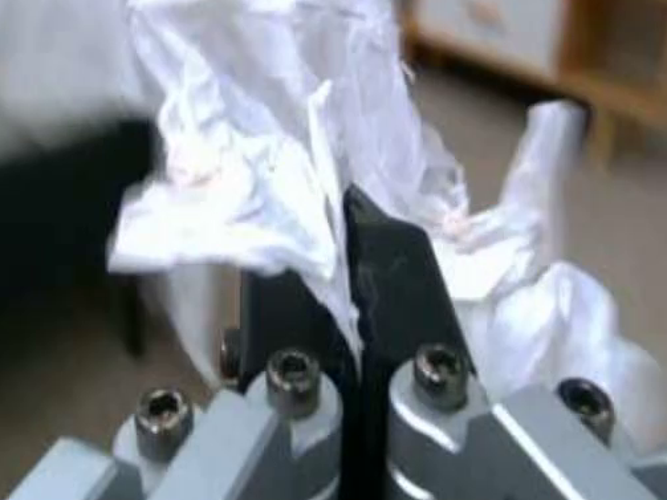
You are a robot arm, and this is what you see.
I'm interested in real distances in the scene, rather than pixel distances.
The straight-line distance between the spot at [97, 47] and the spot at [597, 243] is 45.0 inches.
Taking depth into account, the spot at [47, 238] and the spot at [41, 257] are 0.9 inches apart.
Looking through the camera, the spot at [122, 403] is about 38.2 inches away.
